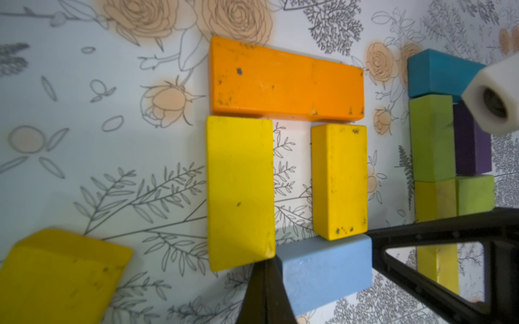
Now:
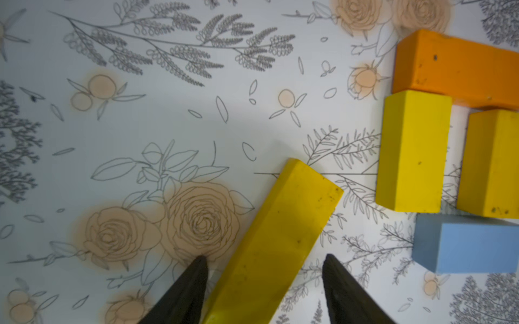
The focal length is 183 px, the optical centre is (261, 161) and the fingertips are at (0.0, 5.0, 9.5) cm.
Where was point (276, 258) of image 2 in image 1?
out of view
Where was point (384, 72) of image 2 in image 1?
[196, 90]
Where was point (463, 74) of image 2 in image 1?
[279, 89]
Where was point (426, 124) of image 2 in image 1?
[240, 153]
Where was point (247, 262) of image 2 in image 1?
out of view
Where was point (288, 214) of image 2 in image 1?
out of view
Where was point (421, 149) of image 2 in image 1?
[238, 186]
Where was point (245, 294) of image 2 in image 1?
out of view
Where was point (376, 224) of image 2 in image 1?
[216, 278]
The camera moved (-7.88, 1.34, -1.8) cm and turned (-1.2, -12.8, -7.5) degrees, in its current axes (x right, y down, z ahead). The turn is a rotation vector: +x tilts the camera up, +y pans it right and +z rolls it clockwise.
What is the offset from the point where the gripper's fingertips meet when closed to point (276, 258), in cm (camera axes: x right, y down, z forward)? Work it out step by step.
Same point in image 1: out of view, so can't triangulate
Estimated depth ~ 8.9 cm
Right of the camera ~ 0.7 cm
Down from the camera ~ 4.4 cm
Offset = (right, down, depth) - fingertips = (0.7, 4.4, 8.9) - (0.0, 5.0, 9.5) = (0.7, -0.6, -0.6) cm
Would the fingertips close on that exact spot? yes
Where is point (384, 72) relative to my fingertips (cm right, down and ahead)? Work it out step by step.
Same point in image 1: (196, 90)
Lens distortion: small
Corrected for the turn = (196, 90) rotated by (1.2, 12.8, 7.5) degrees = (248, 84)
Disparity in x = 248 - 384 = -136 px
Pixels from centre = 248 - 261 = -13 px
Depth = (focal length * move right - pixels from centre * move ahead) / disparity = (183 * (-7.88) - (-13) * (-1.8)) / (-136) = (-1442.04 - 23.4) / (-136) = -1465.44 / (-136) = 10.8 cm
Right of the camera ~ 7.3 cm
Down from the camera ~ -4.9 cm
Offset = (right, down, depth) - fingertips = (7.3, -4.9, 10.8) - (0.0, 5.0, 9.5) = (7.3, -9.9, 1.3) cm
Would the fingertips close on that exact spot? no
